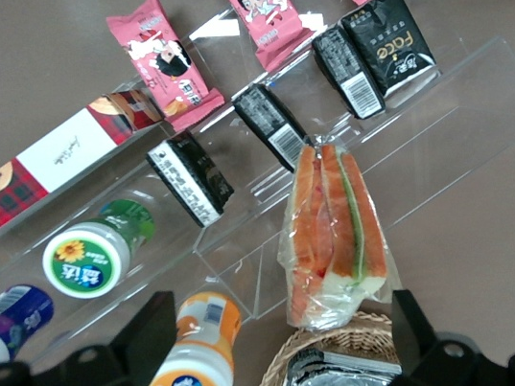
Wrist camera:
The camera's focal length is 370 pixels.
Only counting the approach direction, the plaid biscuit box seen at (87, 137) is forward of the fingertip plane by 158 mm.
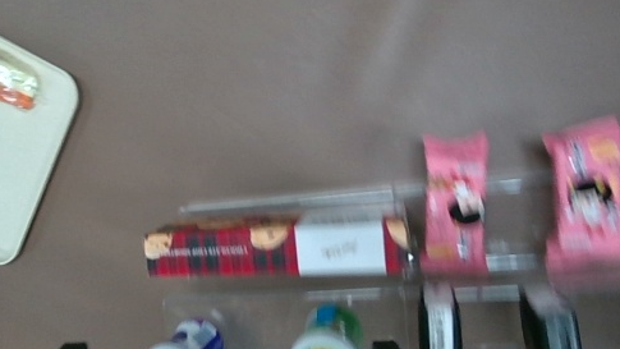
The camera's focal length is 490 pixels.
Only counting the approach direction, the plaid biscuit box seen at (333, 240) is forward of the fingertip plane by 257 mm.
